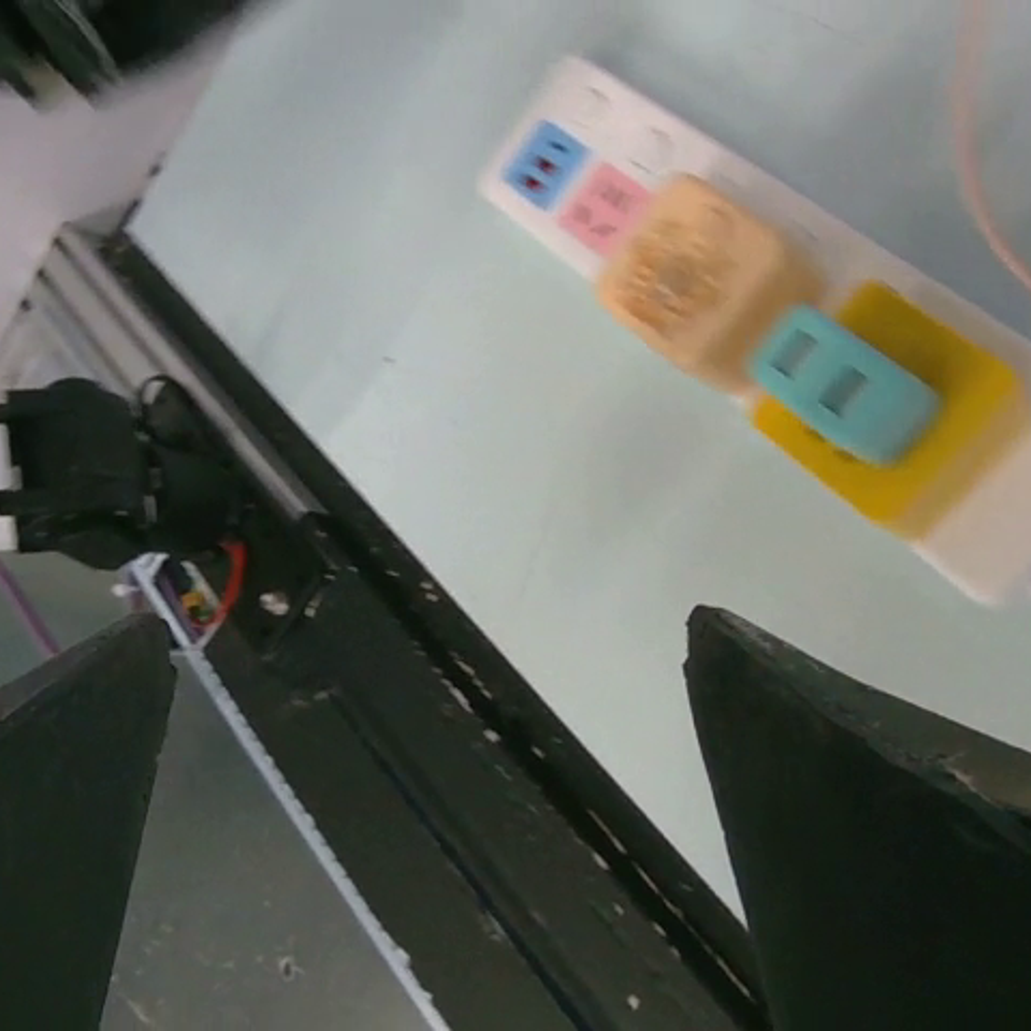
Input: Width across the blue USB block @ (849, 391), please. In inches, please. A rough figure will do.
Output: 1 inch
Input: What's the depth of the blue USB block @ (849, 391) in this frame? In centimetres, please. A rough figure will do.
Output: 25 centimetres
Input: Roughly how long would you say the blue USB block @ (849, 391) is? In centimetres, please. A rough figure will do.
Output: 5 centimetres
